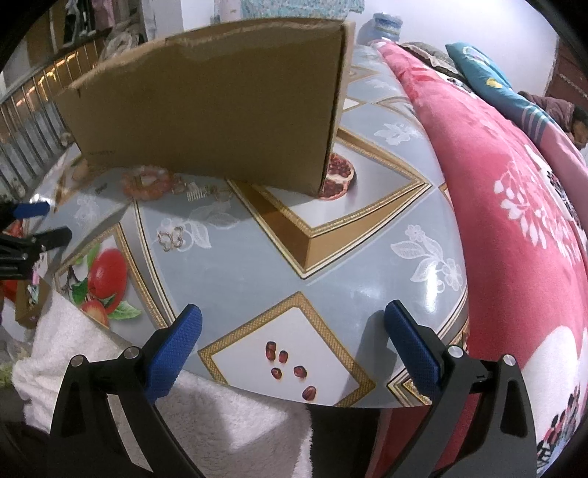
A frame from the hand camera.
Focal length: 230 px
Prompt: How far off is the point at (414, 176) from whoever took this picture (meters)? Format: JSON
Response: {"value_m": 0.165}

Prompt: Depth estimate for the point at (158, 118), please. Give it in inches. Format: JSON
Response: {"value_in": 4.8}

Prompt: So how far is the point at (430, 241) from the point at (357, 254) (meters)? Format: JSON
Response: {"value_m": 0.057}

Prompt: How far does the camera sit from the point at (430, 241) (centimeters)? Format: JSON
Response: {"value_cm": 13.5}

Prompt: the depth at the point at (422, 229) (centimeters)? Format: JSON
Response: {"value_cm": 14.0}

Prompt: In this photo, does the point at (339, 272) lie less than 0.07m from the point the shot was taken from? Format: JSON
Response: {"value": false}

